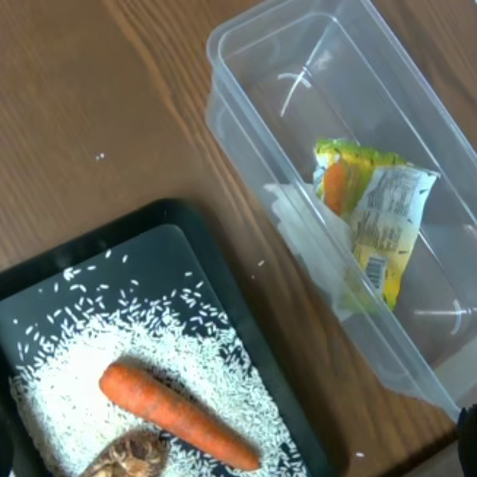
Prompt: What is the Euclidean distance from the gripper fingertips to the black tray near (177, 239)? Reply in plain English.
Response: The separation between the fingertips and the black tray near (177, 239) measures 29.6 cm.

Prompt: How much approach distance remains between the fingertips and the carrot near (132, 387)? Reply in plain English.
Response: Along where the gripper points, the separation between its tips and the carrot near (132, 387) is 18.9 cm.

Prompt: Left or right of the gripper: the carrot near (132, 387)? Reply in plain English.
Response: In this image, the carrot near (132, 387) sits on the gripper's left.

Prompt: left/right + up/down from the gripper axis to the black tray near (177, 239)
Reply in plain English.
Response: Aligning the claw with the black tray near (177, 239) in the gripper frame takes 4.8 cm to the left and 7.9 cm down.

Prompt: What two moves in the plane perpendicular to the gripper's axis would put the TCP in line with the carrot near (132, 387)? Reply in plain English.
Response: The in-plane displacement from the gripper axis to the carrot near (132, 387) amounts to 7.3 cm to the left and 15.2 cm down.

